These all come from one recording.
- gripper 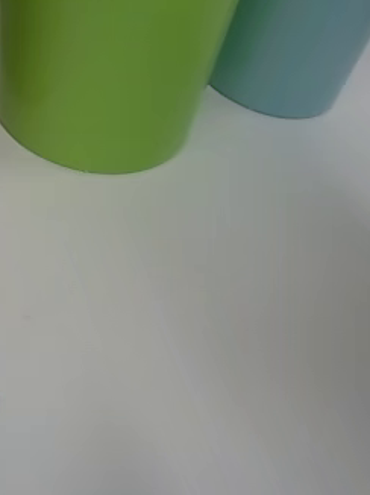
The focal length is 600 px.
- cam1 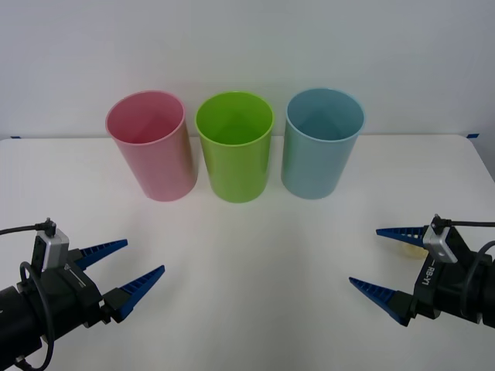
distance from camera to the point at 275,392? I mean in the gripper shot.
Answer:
About 33.6 cm from the camera.
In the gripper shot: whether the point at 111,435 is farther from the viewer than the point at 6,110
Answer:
No
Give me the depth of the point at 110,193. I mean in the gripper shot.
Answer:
39.0 cm, roughly.
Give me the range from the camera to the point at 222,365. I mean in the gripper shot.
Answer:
I'd estimate 33.4 cm.
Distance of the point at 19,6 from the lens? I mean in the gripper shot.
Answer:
Close to 32.6 cm.
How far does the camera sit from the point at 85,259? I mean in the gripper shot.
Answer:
Looks like 35.2 cm.
